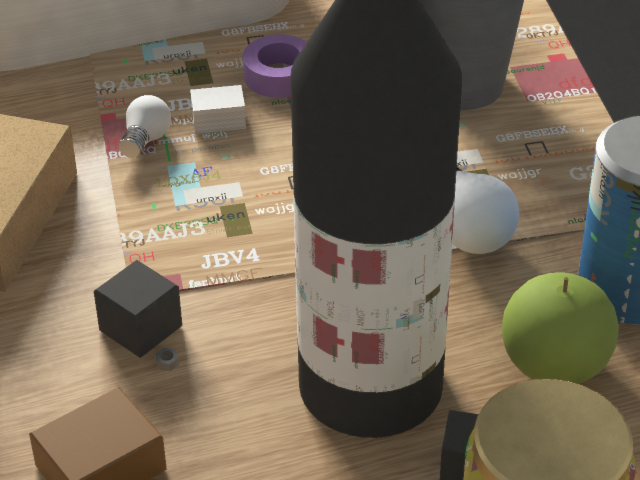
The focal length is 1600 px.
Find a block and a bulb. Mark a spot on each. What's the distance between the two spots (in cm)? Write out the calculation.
Block: at (218, 109), depth ≈ 114.2 cm
Bulb: at (483, 213), depth ≈ 102.1 cm
Offset across the image ≈ 19.3 cm
Depth offset = 114.2 − 102.1 = 12.1 cm
Distance = √(offset across the image² + depth offset²) = √(19.3² + 12.1²) = 22.8 cm
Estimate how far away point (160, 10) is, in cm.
122.3
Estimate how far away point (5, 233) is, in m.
1.019
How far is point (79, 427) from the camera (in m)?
0.910
